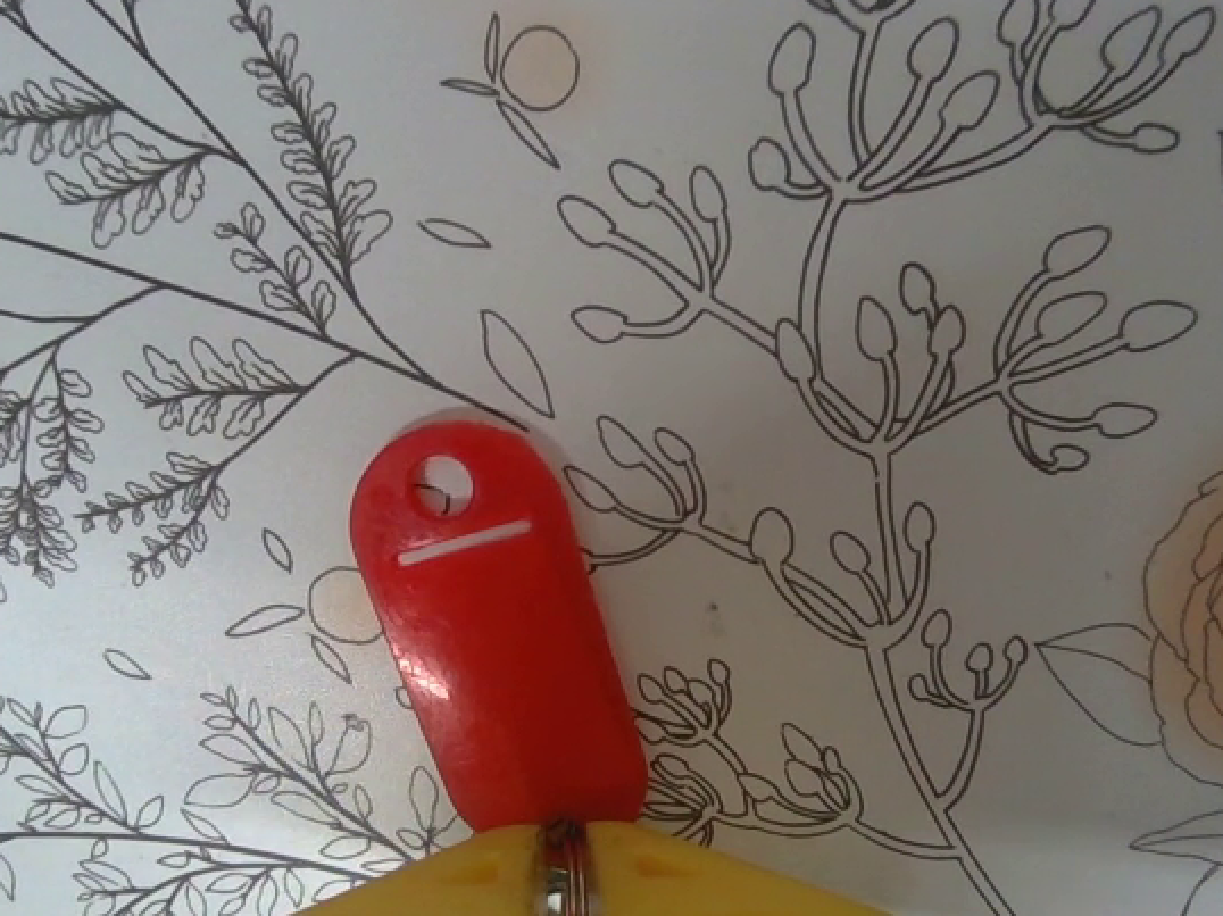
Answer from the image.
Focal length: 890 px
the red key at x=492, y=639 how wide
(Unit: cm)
The red key at x=492, y=639: about 2.2 cm.
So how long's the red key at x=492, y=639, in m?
Maybe 0.044 m.
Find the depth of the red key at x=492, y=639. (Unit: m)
It's about 0.090 m away.
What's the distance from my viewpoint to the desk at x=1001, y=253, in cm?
I'd estimate 7.6 cm.
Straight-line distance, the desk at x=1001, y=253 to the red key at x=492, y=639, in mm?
Approximately 59 mm.
